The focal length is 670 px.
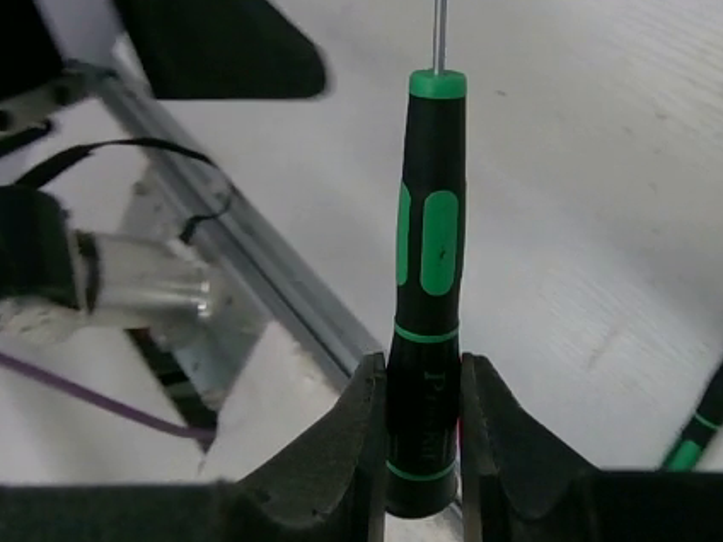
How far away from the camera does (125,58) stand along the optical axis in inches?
24.60

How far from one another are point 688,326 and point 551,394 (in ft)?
0.24

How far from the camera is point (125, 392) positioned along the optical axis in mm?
572

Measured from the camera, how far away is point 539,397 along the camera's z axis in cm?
32.1

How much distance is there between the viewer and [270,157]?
18.62 inches

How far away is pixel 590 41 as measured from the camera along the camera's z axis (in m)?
0.31

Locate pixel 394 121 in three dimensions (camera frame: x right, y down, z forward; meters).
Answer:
(0.020, -0.088, 0.397)

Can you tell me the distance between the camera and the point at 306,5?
1.501 feet

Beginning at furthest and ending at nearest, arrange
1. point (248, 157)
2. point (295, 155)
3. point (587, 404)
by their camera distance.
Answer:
point (248, 157) → point (295, 155) → point (587, 404)

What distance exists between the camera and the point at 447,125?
0.379 ft

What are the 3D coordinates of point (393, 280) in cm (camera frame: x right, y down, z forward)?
(1.9, 0.5, 39.0)

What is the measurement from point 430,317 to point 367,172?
0.29m

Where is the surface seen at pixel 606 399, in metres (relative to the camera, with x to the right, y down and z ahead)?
(0.112, 0.059, 0.298)

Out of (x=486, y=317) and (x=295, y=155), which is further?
(x=295, y=155)

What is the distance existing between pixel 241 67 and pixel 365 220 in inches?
8.58

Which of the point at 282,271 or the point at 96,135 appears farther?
the point at 96,135

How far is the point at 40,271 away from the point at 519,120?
0.28 meters

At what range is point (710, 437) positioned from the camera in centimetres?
26.0

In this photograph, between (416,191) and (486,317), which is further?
(486,317)

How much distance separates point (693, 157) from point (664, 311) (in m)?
0.07

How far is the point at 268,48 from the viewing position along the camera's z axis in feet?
0.61

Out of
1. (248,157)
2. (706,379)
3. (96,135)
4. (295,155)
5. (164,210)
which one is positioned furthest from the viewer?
(96,135)
